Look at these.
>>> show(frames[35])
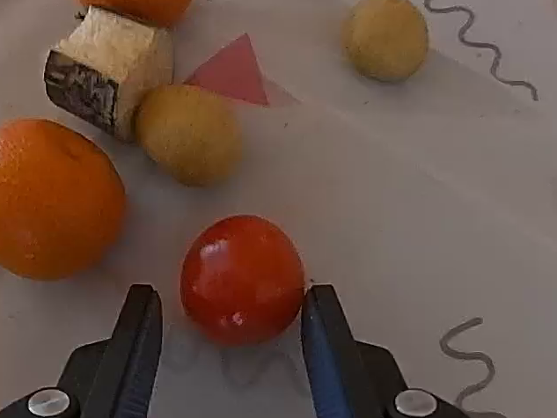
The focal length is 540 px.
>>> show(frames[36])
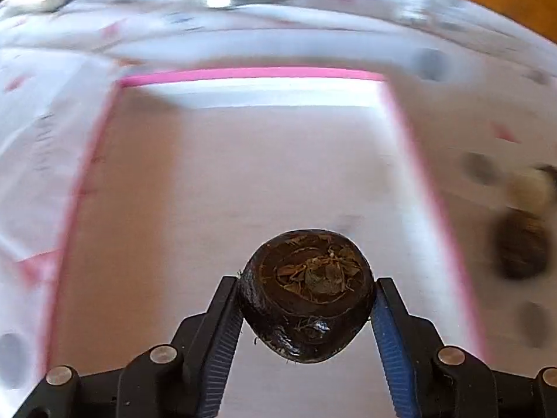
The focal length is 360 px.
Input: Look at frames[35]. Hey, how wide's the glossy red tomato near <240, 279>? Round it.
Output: ~3 centimeters
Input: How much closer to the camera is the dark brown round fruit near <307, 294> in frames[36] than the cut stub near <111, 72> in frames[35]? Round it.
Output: 3 centimeters
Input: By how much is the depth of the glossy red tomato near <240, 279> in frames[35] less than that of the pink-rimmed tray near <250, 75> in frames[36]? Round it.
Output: 12 centimeters
